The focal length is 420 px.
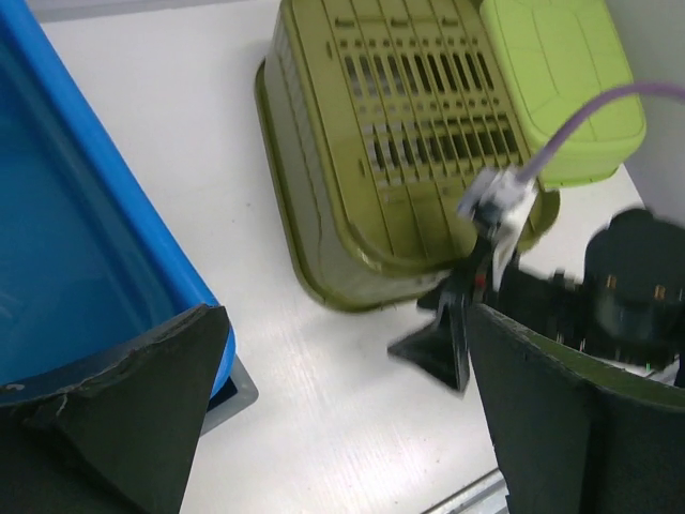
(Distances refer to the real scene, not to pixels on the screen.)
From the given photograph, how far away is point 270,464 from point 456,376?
23.9cm

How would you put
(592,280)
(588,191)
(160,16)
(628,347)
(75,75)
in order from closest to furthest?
1. (592,280)
2. (628,347)
3. (75,75)
4. (160,16)
5. (588,191)

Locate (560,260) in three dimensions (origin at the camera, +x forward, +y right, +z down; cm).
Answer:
(61.4, 32.0, -0.1)

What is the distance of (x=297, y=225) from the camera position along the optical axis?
0.495 metres

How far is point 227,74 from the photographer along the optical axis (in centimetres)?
54.8

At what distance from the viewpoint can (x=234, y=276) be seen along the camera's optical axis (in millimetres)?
488

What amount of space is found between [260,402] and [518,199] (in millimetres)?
340

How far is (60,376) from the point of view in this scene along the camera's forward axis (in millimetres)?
82

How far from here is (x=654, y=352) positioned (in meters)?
0.257

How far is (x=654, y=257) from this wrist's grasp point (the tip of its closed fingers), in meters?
0.188

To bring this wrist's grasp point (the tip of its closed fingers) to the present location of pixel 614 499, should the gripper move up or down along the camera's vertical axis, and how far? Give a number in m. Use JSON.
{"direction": "down", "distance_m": 0.022}

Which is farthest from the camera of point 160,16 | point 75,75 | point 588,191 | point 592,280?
point 588,191

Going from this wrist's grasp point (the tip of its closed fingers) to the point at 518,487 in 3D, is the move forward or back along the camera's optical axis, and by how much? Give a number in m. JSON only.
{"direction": "back", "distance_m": 0.046}

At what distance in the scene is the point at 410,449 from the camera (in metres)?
0.492

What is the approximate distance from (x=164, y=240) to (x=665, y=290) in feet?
0.995

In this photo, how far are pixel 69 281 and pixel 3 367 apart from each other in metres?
0.091

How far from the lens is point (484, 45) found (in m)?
0.477

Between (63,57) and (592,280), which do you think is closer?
(592,280)

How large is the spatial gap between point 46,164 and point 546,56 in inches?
25.25

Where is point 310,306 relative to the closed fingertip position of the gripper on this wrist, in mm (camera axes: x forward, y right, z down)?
(353, -38, 36)

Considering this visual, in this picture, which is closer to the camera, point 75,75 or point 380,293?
point 380,293

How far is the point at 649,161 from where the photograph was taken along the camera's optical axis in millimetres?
692

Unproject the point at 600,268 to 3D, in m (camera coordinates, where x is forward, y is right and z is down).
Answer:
(0.235, 0.145, 0.004)

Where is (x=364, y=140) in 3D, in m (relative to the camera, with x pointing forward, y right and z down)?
(0.404, 0.021, -0.116)

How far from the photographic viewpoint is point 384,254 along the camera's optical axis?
37.5 cm

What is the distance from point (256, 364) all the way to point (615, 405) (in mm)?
438
